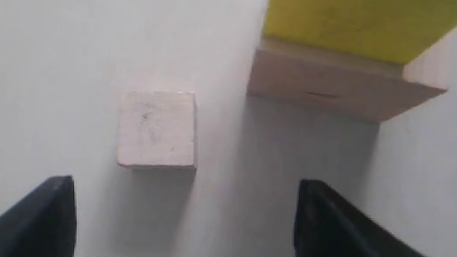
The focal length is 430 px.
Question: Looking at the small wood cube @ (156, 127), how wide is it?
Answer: 0.040 metres

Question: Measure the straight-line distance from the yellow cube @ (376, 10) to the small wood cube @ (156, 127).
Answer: 0.122 metres

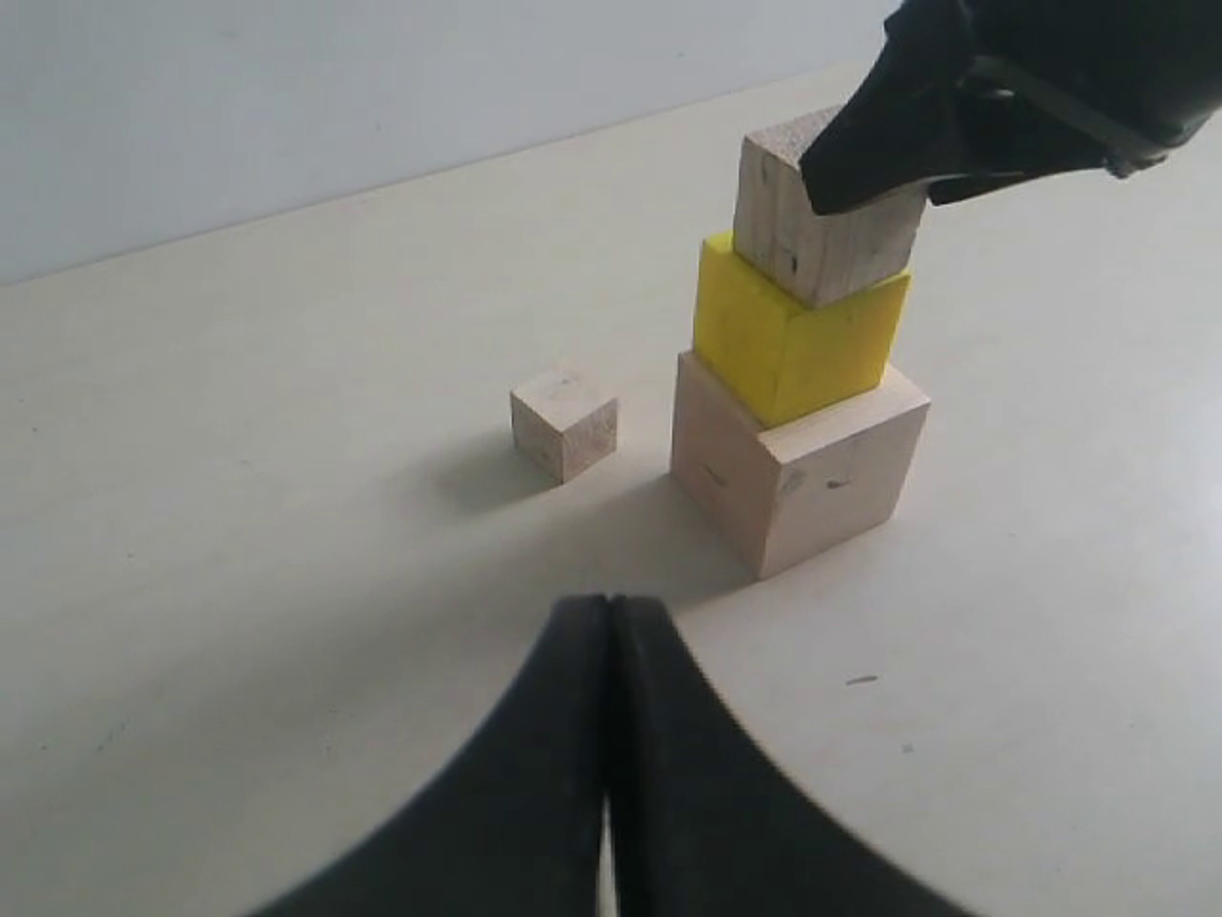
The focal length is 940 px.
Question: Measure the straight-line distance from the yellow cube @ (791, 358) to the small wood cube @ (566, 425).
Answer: 0.128 metres

